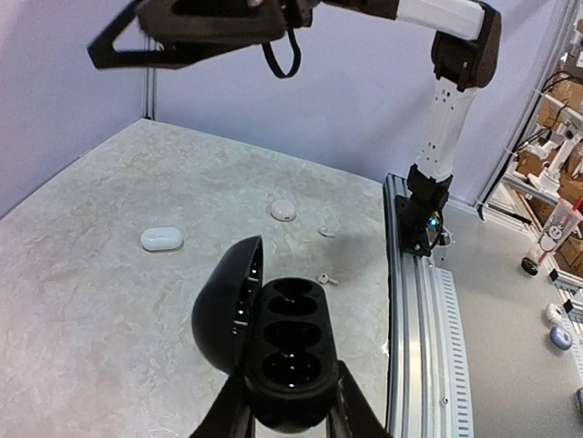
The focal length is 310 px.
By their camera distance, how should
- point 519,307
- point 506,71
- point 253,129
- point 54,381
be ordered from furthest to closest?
point 253,129
point 506,71
point 519,307
point 54,381

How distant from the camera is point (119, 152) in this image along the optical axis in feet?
2.13

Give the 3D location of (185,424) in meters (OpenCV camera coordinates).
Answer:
(-0.113, 0.227, 0.272)

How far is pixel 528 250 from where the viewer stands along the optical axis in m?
0.69

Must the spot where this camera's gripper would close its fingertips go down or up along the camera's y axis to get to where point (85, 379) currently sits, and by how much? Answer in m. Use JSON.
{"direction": "down", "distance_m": 0.139}

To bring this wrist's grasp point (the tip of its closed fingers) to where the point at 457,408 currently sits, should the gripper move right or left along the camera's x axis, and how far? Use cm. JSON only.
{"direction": "right", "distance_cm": 23.5}

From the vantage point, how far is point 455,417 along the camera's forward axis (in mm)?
321

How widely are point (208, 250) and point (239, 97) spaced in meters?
0.49

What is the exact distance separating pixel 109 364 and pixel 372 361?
1.112 feet

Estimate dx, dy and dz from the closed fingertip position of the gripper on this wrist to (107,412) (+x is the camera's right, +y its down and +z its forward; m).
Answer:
(-0.200, 0.165, 0.162)

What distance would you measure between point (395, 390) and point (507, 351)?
25.5 centimetres

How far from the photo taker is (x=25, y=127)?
1.412 feet

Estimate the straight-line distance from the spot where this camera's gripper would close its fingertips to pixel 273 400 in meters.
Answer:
0.03

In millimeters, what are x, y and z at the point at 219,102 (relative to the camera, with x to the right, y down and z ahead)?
(-195, -313, 813)

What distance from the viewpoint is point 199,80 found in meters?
0.79

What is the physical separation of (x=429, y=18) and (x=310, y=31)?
1.444 ft

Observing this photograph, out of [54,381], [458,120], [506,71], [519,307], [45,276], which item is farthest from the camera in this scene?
[506,71]

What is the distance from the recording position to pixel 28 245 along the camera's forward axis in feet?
1.28

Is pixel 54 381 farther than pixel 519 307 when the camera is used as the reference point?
No

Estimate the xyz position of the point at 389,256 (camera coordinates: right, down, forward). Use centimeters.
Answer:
(19.6, 8.1, 58.2)

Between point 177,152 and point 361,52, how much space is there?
498mm

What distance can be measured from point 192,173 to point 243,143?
0.20 meters

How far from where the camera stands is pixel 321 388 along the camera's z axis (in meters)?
0.07

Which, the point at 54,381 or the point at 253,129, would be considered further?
the point at 253,129

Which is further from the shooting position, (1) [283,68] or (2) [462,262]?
(1) [283,68]

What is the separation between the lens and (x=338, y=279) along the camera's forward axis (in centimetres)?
49.2

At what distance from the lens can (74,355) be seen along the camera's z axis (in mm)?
291
